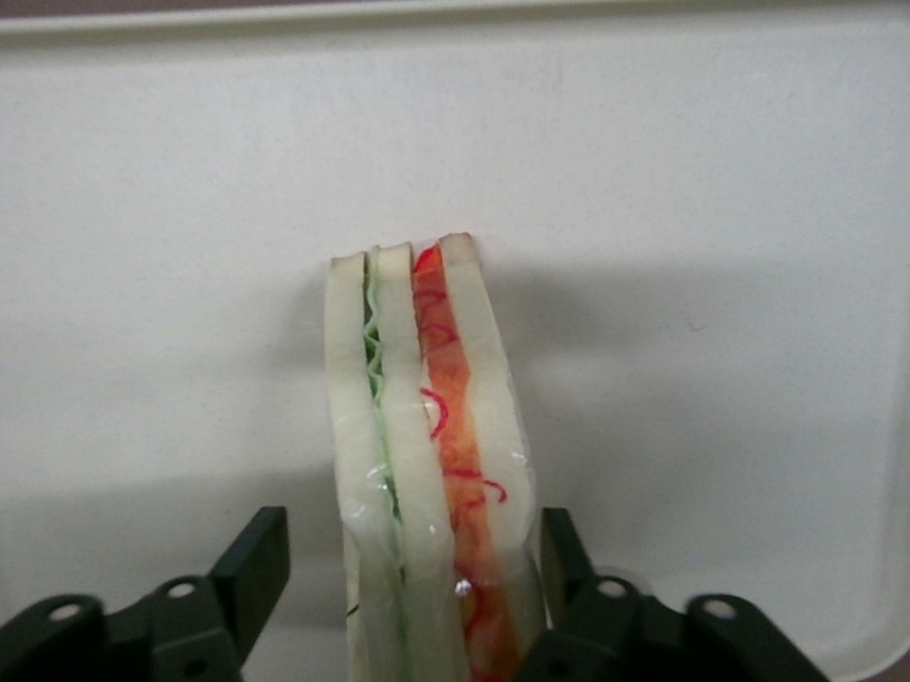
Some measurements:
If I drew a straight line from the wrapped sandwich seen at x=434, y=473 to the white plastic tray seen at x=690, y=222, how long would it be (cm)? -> ~12.9 centimetres.
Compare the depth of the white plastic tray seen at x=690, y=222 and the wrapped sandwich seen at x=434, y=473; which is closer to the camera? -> The wrapped sandwich.
